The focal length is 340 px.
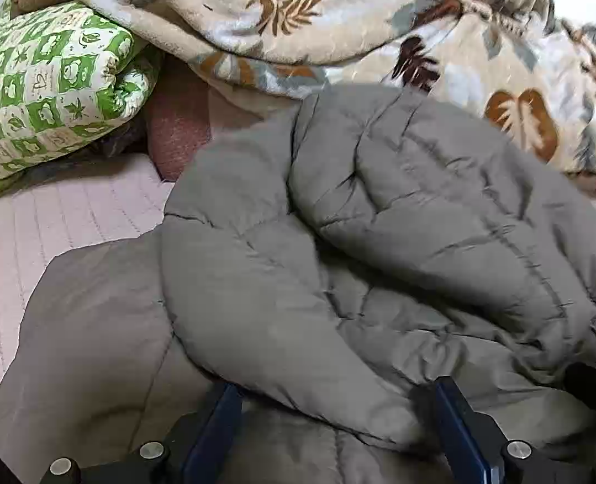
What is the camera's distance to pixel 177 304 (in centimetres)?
13.0

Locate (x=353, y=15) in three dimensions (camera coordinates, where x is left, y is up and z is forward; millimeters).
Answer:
(-56, 272, 336)

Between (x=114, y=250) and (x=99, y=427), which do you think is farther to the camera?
(x=114, y=250)

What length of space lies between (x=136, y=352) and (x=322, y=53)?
1.086 feet

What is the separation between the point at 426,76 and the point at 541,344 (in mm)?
334

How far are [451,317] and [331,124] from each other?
114 mm

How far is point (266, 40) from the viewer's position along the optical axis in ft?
1.02

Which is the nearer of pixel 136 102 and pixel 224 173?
pixel 224 173

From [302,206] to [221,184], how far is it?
0.04 m

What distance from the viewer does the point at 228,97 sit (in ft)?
1.12

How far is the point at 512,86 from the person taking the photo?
0.34 metres

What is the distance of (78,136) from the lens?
0.31 metres

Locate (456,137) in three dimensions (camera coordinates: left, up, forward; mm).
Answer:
(-84, 60, 167)

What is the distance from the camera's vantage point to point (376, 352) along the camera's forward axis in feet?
0.37

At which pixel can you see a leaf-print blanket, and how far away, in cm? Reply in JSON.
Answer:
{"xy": [317, 18], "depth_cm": 34.3}

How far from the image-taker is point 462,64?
33.8cm

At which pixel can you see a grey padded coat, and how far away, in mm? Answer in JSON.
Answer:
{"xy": [394, 233], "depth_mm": 129}

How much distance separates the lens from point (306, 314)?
120 millimetres

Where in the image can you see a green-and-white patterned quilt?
(19,101)

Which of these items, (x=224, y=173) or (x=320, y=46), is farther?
(x=320, y=46)
